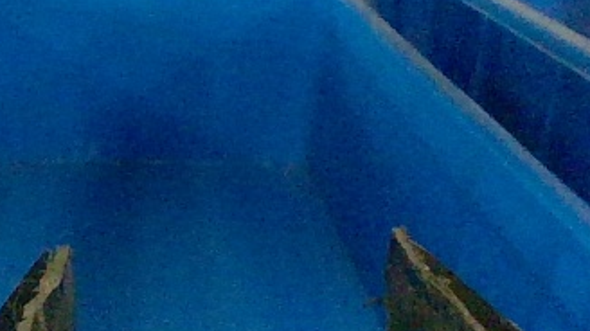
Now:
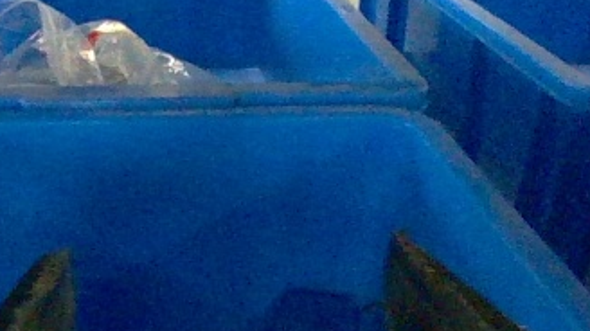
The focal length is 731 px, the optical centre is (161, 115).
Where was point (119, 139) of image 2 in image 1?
out of view
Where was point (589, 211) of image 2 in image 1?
[461, 64]
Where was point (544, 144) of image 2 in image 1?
[437, 25]
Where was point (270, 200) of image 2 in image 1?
[232, 47]
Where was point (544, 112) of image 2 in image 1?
[436, 0]
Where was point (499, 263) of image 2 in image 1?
[371, 49]
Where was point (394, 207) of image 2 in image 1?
[319, 49]
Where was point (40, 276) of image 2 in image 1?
on the gripper
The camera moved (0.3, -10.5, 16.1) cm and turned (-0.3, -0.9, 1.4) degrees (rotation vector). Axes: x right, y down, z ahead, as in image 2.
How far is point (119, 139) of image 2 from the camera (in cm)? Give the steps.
Match in image 1: out of view, so can't triangulate
Depth ≈ 39.5 cm
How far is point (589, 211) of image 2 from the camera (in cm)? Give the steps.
Match in image 1: (461, 64)
Lens distortion: small
Corrected for the turn = (461, 64) rotated by (0.3, 0.9, -1.4) degrees = (473, 52)
Disparity in y = 52 - 211 = -159 px
Pixels from centre = 52 - 115 = -63 px
Depth = (focal length * move down - pixels from centre * move ahead) / disparity = (731 * (-10.5) - (-63) * 16.1) / (-159) = (-7675.5 - (-1014.3)) / (-159) = -6661.2 / (-159) = 41.9 cm
